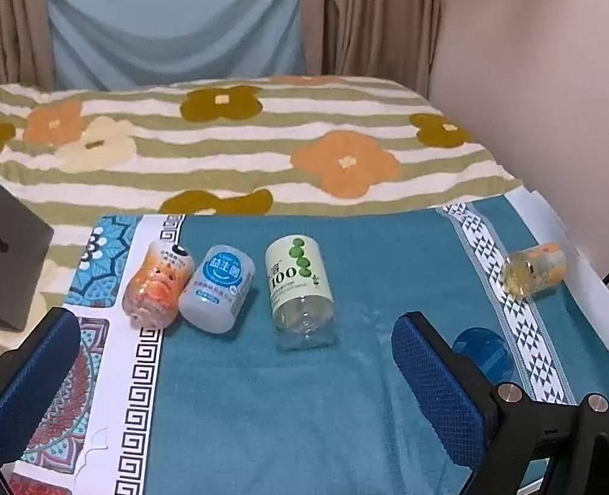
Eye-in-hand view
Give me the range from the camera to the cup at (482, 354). It's roughly 11.9 in from the lens.
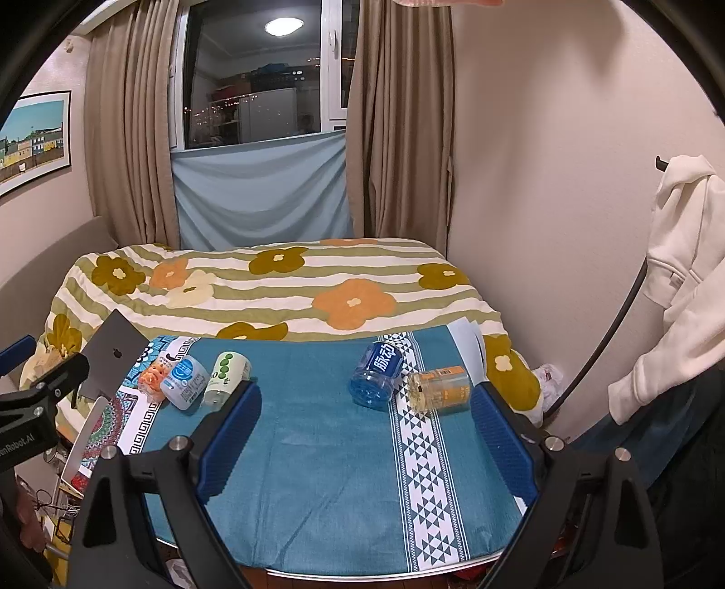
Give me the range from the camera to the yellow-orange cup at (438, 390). It's roughly 14.4 in from the lens.
